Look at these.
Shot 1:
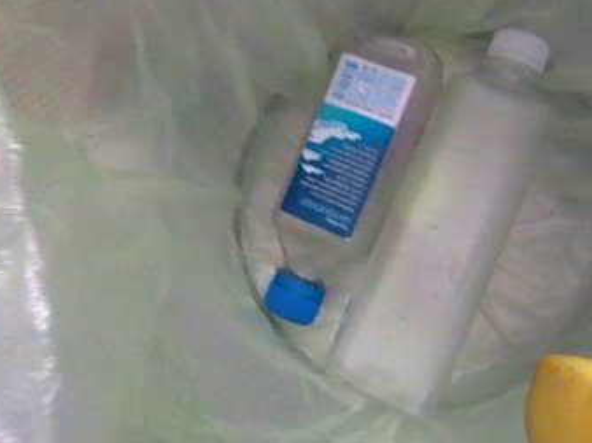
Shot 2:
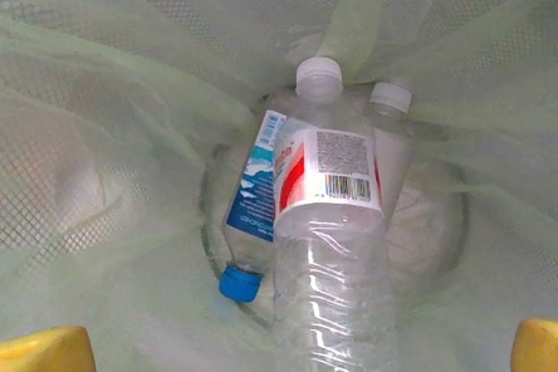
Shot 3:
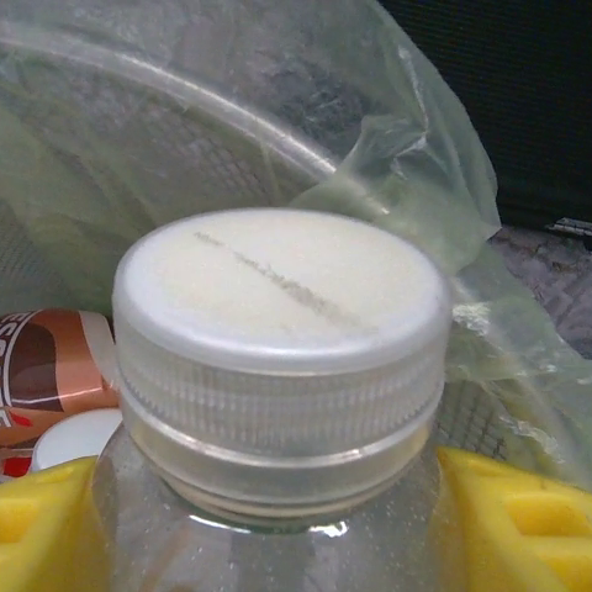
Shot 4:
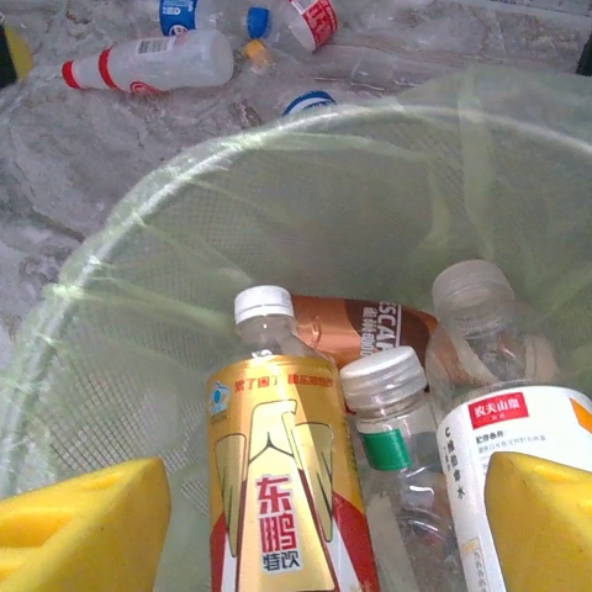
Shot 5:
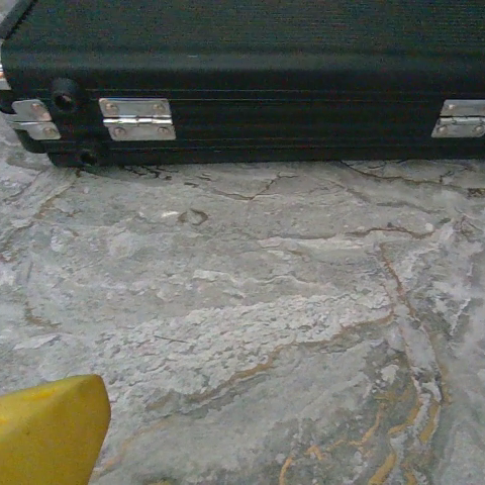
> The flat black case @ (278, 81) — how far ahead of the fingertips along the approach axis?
Approx. 13.2cm
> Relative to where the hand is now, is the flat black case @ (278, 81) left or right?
Left
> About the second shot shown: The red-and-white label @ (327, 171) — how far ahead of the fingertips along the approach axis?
Approx. 18.3cm
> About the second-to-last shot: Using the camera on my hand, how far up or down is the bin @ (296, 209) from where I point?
Up by 1.4cm
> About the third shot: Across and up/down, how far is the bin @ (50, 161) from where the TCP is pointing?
Left by 5.1cm and up by 5.3cm
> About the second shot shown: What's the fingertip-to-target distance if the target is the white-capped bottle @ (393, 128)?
Approx. 28.3cm
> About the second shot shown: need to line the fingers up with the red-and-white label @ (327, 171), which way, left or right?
Right
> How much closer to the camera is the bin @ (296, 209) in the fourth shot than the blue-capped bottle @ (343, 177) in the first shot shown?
13.4cm
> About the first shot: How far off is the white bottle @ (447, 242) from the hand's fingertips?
Approx. 27.1cm
